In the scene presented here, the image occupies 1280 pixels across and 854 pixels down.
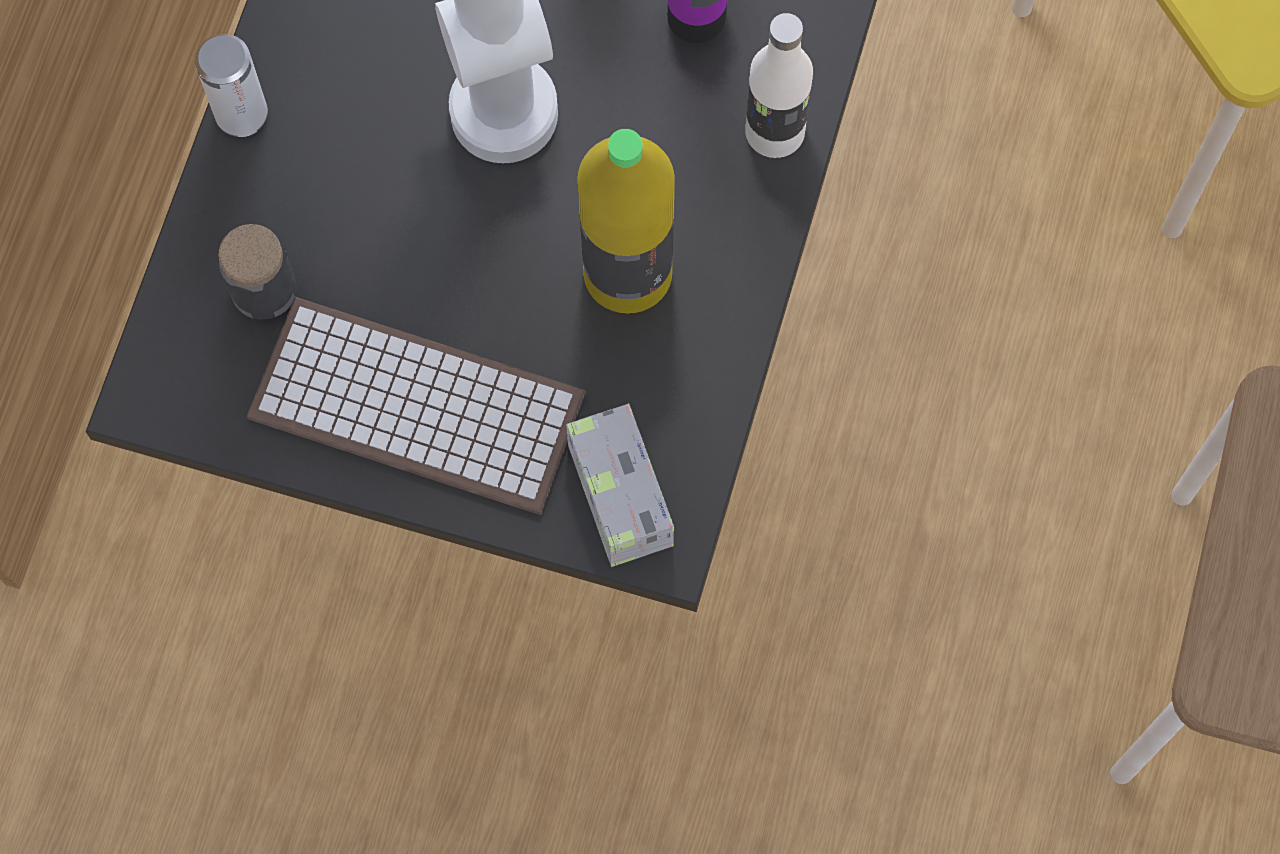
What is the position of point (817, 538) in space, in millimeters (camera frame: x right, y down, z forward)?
(232, 145, 3489)

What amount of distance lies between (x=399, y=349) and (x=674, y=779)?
991mm

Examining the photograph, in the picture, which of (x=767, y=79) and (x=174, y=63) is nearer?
(x=767, y=79)

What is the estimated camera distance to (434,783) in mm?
3393

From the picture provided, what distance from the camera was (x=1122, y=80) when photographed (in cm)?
368.5

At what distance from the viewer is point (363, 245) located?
2.65 m

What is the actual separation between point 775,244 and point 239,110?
54.3 cm

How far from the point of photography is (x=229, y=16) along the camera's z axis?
12.124 feet

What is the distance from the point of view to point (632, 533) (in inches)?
97.82

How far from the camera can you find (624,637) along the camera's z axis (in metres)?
3.45

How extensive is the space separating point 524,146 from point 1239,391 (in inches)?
36.88

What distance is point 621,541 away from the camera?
248.2cm

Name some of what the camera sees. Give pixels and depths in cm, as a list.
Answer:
- bottle (626, 222): 240.4 cm

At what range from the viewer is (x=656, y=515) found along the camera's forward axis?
2490 millimetres

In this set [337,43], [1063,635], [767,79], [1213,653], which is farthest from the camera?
[1063,635]

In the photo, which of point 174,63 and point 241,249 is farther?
point 174,63

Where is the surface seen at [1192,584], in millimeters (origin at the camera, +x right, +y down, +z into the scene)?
(717, 204, 3469)

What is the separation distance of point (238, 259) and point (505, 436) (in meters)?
0.30
